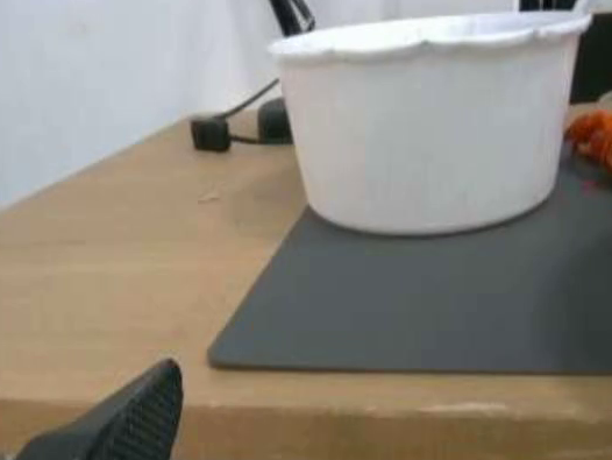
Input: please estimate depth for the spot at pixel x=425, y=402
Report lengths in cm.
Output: It's 21.7 centimetres away.
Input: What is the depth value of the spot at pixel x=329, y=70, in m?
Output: It's roughly 0.345 metres from the lens.
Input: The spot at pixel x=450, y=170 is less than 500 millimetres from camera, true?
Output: yes
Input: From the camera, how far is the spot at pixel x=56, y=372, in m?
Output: The camera is 0.280 metres from the spot at pixel x=56, y=372.
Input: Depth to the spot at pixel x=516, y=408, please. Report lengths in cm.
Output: The camera is 20.6 centimetres from the spot at pixel x=516, y=408.
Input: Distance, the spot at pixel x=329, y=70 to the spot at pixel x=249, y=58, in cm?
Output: Approximately 56.1 centimetres.
